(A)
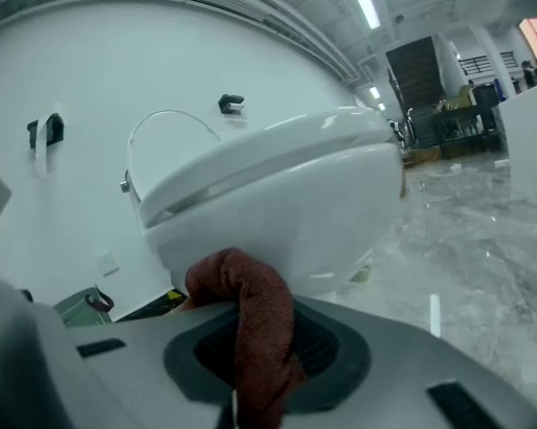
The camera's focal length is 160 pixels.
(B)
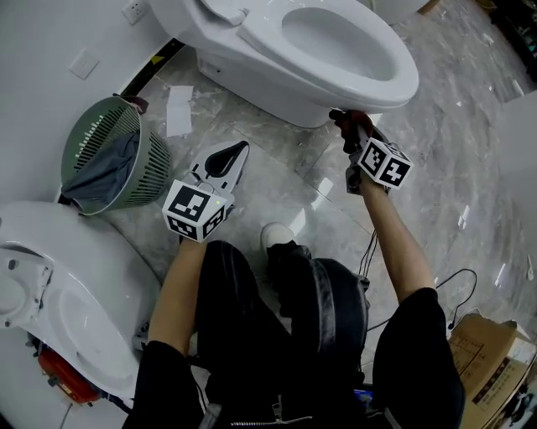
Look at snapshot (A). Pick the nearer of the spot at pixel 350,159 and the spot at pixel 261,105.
The spot at pixel 350,159.
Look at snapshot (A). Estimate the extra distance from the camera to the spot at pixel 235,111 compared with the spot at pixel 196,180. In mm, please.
Approx. 960 millimetres.
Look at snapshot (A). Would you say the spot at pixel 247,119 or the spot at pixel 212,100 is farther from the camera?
The spot at pixel 247,119.
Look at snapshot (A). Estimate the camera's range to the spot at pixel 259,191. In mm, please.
Approx. 96 millimetres.
